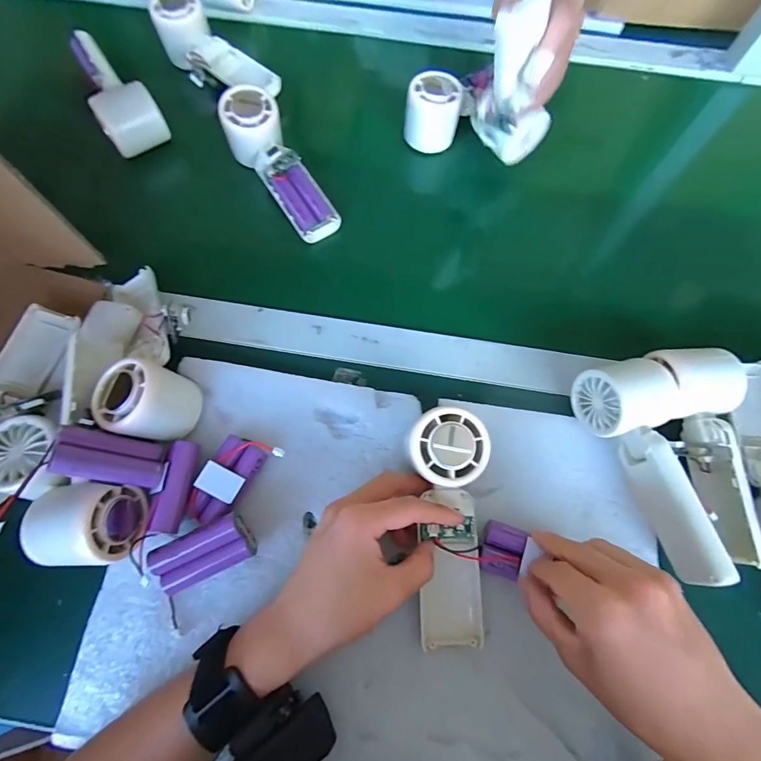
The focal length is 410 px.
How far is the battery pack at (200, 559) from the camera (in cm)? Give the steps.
Endpoints: (151, 574), (247, 527)
Real span ≈ 7.7 cm
Apparent span = √((247 − 151)² + (574 − 527)²) = 107 px
Distance from the camera = focal length × real span / apparent span = 410 × 7.7 / 107 = 29.5 cm
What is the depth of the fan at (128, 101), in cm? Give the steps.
Endpoints: (77, 29), (147, 151)
Real span ≈ 15.3 cm
Apparent span = √((147 − 77)² + (151 − 29)²) = 141 px
Distance from the camera = focal length × real span / apparent span = 410 × 15.3 / 141 = 44.5 cm
